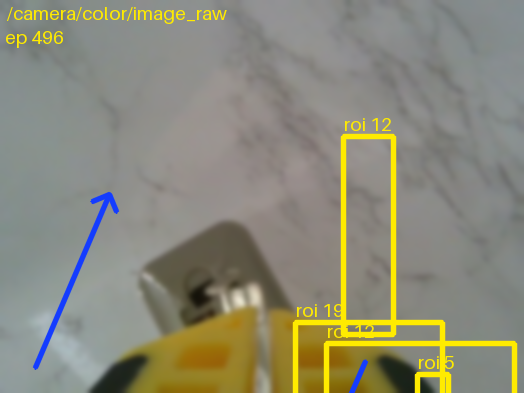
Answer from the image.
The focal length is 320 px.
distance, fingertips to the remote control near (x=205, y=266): 4 centimeters
